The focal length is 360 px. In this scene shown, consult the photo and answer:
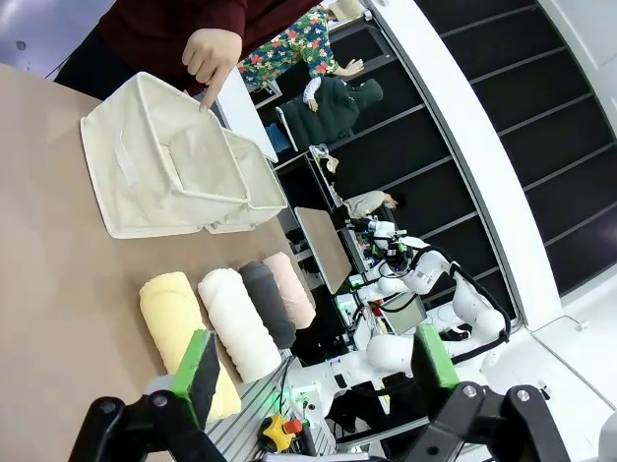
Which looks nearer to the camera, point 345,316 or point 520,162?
point 345,316

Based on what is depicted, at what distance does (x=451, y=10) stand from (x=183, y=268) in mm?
4776

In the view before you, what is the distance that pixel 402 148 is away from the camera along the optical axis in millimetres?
4201

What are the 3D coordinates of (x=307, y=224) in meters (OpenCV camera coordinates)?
(-0.006, -0.040, 2.205)

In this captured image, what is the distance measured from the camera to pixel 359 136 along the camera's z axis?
4.333 metres

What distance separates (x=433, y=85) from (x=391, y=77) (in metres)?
0.569

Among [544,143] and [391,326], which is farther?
[544,143]

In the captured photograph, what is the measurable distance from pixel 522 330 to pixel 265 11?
4.485 m

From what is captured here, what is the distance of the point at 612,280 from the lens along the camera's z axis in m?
3.297

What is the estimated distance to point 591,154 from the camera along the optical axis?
3.389m

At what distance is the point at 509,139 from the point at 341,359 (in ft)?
12.453

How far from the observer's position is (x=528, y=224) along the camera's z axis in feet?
12.152

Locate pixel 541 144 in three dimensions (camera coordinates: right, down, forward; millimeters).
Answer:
(2811, -1063, 3588)

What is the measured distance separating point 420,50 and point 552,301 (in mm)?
3521

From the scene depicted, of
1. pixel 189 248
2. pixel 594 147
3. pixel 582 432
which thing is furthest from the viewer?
pixel 594 147

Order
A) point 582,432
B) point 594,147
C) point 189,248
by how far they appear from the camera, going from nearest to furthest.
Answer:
point 189,248
point 582,432
point 594,147

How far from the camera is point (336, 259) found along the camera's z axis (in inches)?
99.15

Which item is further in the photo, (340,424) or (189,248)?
(340,424)

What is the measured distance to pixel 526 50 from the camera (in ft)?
11.569

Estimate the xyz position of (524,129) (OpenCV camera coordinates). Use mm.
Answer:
(2588, -1236, 3640)

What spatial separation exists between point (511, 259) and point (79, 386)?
14.416 ft

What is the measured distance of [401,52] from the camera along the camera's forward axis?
406.8cm

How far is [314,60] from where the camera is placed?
190.5 cm
